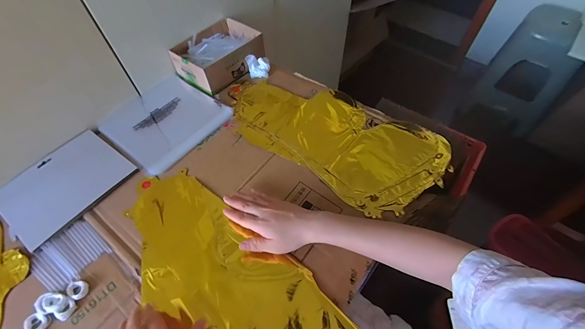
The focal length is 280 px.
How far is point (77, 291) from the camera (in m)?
0.387
